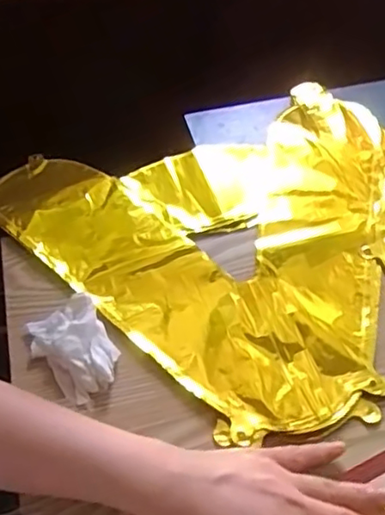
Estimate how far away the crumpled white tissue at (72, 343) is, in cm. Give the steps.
Edge pixels: (36, 320), (89, 405)
Actual size ≈ 7.6 cm
Size in pixels = √((89 - 36)² + (405 - 320)²) = 100 px
Focal length ≈ 600 px
Distance = focal length × actual size / size in pixels = 600 × 7.6 / 100 = 45.6 cm
